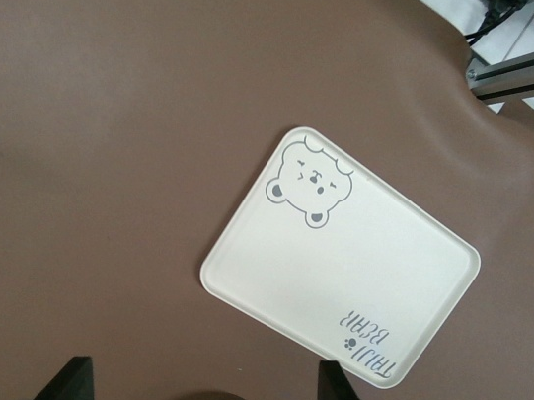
(1) By how much, and which way, is the tray near 327,256 off to the side of the gripper?
A. right by 15.3 cm
B. left by 15.3 cm
Solution: A
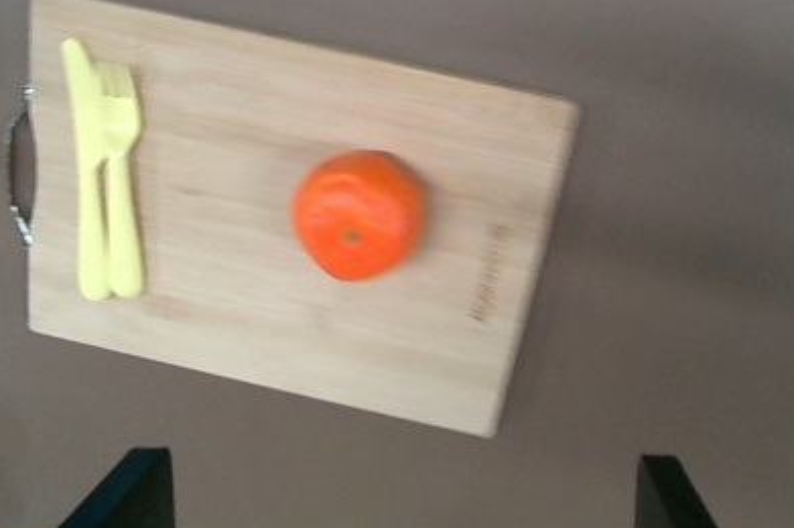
(2) By how much, and which way, is the orange near 360,202 off to the side of the gripper?
A. left by 4.2 cm
B. right by 4.2 cm
Solution: A
